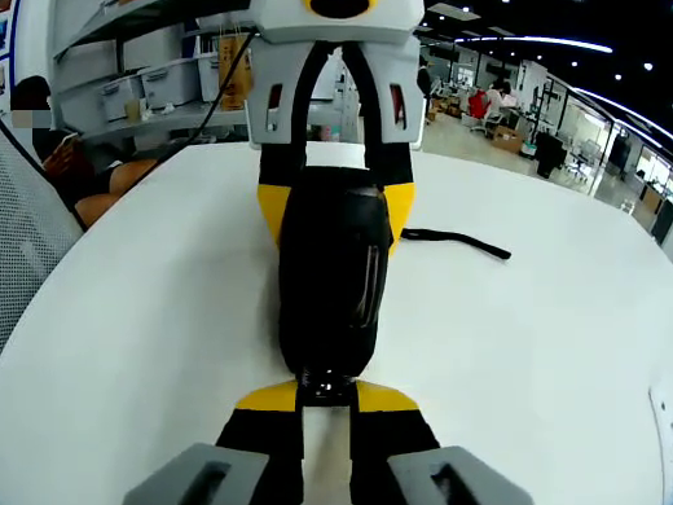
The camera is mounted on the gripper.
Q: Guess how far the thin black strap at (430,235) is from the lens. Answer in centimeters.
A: 22.9 cm
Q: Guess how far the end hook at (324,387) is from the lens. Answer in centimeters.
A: 11.0 cm
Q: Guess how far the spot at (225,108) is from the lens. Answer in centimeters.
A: 81.1 cm
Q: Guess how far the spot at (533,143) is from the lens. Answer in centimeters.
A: 334.2 cm
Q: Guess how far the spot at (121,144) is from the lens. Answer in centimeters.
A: 121.8 cm
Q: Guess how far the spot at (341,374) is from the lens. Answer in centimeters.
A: 11.3 cm
